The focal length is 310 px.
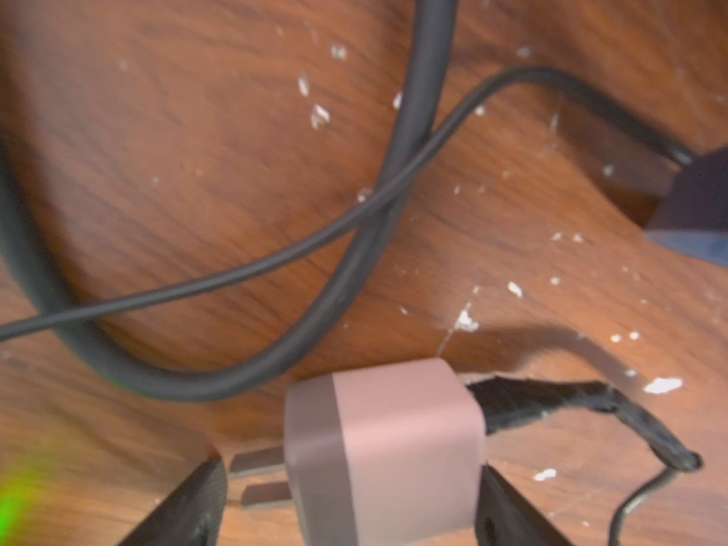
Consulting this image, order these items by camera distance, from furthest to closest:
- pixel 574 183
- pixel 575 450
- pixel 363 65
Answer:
pixel 575 450, pixel 574 183, pixel 363 65

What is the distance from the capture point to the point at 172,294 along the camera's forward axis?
58mm

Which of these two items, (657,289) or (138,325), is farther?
(657,289)

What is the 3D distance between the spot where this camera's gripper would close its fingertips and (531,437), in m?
0.069

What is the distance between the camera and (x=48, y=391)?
0.063 metres

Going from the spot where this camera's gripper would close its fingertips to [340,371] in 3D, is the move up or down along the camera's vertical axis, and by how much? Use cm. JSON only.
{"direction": "up", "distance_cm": 3.2}

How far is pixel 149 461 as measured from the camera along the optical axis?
0.074 m

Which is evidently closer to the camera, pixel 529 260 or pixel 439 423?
pixel 439 423

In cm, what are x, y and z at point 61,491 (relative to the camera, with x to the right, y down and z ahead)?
(-7.9, 5.3, 7.1)

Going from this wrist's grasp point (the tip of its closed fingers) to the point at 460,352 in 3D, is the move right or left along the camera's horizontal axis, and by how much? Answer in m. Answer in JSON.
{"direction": "right", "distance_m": 0.034}

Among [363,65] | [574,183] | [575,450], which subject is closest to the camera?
[363,65]

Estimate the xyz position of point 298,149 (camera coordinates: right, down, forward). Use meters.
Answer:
(-0.013, -0.023, 0.063)

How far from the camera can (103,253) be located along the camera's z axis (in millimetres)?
58

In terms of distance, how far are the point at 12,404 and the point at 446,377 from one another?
3.94 inches

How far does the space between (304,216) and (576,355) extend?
0.322 ft

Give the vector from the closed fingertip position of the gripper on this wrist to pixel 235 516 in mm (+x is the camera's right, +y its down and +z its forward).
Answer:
(-36, 17, 0)

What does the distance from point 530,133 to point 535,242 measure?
0.026 meters

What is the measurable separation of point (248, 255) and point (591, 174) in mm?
86

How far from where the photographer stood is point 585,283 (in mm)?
95

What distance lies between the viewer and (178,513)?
0.063 meters

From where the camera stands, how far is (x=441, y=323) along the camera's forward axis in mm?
86

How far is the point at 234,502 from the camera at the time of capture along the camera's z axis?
0.089 meters

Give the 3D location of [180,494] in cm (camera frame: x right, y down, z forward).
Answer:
(-4.5, 5.1, 6.9)

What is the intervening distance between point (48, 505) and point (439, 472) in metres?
0.102

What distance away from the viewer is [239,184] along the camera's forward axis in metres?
0.062

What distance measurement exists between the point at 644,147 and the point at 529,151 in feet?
0.098

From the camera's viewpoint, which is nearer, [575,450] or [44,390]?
[44,390]
